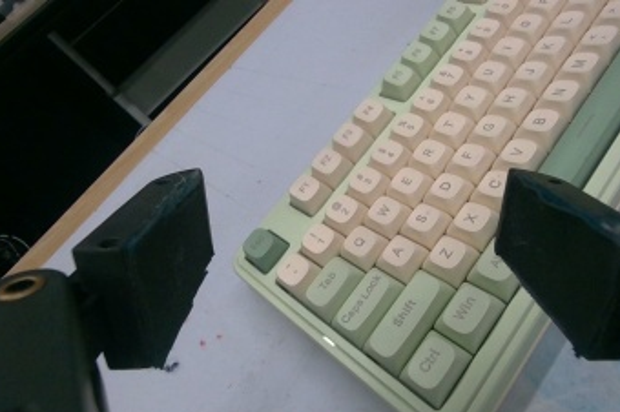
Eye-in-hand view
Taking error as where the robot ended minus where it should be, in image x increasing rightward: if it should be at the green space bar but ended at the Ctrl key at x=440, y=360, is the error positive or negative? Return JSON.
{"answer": "negative"}
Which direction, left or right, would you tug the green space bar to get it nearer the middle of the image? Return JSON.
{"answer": "left"}
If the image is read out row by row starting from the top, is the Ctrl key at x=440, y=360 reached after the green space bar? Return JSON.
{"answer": "yes"}
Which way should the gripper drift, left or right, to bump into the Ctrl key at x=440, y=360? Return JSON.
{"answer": "right"}
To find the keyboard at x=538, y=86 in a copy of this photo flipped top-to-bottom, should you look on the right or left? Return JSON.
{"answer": "right"}
